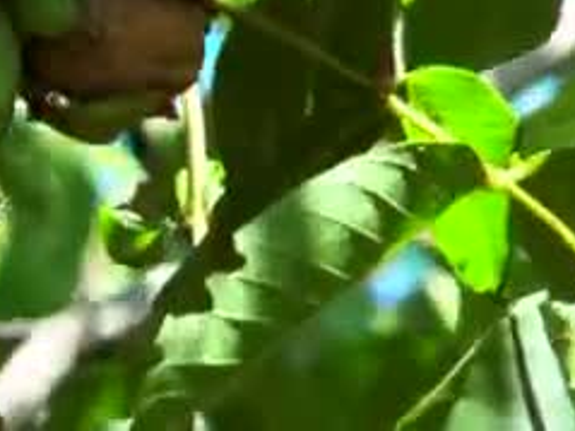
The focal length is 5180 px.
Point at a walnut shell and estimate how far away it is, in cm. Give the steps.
Pixel: (123, 39)
Edges: (27, 63), (208, 18)
Span in the image = sqrt((208 - 27)**2 + (63 - 18)**2) = 187 px
Actual span ~ 3.6 cm
Distance from the camera = focal length * actual span / span in the image = 5180 * 3.6 / 187 = 99.7 cm
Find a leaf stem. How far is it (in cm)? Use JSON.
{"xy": [441, 136], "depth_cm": 100.9}
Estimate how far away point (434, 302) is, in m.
1.00
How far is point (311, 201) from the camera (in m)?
0.98
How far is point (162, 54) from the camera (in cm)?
99.9
